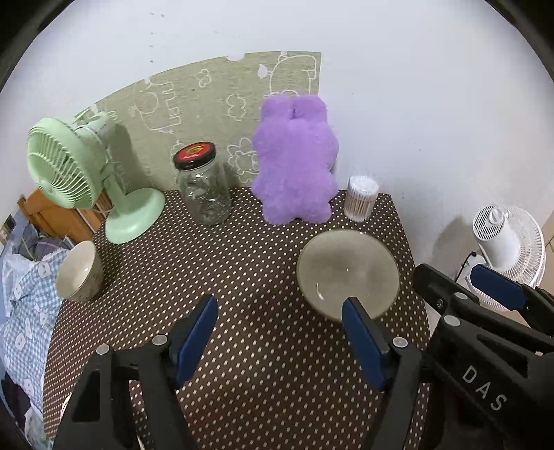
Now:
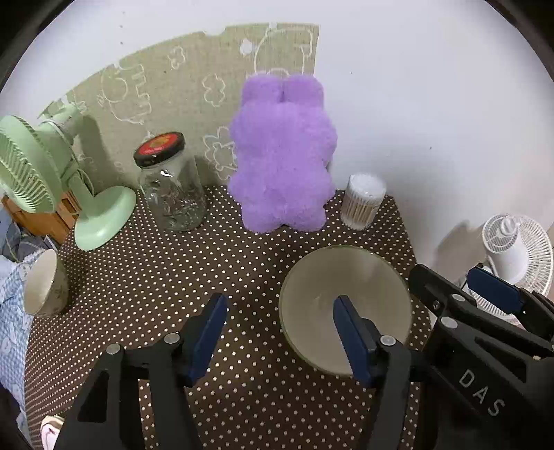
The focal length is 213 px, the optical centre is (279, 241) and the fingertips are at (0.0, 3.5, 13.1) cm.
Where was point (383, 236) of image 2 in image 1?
[380, 227]
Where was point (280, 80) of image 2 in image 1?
[292, 100]
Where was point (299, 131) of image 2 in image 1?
[308, 141]
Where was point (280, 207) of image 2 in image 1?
[294, 203]
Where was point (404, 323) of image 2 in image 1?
[392, 289]
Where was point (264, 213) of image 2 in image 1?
[281, 208]
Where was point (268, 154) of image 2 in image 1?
[284, 161]
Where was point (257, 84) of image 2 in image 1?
[273, 103]
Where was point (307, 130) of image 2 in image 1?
[314, 141]
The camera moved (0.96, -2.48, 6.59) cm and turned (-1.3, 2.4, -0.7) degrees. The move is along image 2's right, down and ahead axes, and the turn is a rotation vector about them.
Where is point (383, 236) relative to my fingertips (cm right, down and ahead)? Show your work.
Match in image 1: (380, 227)
Lens distortion: small
With the camera's turn undone = (380, 227) rotated by (1.3, -2.4, 0.7) degrees = (370, 224)
Parallax in x = 370 - 383 = -13 px
Pixels from centre = 370 - 279 = 91 px
Depth = (focal length · move right - pixels from centre · move ahead) / parallax = (213 · 0.96 - 91 · 6.59) / (-13) = (204.48 - 599.69) / (-13) = -395.21 / (-13) = 30.4 cm
Right of the camera ≈ 16.2 cm
Down from the camera ≈ -0.6 cm
Offset = (right, down, depth) - fingertips = (16.2, -0.6, 30.4) - (0.0, 3.5, 13.1) = (16.2, -4.1, 17.3) cm
Would closing now pinch that exact spot? no
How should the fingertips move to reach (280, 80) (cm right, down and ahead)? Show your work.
Match in image 1: (292, 100)
Lens distortion: too large to triangulate
Depth ≈ 22.2 cm
Right of the camera ≈ 0.2 cm
Down from the camera ≈ -21.1 cm
Offset = (right, down, depth) - fingertips = (0.2, -21.1, 22.2) - (0.0, 3.5, 13.1) = (0.2, -24.6, 9.1) cm
Would closing now pinch that exact spot? no
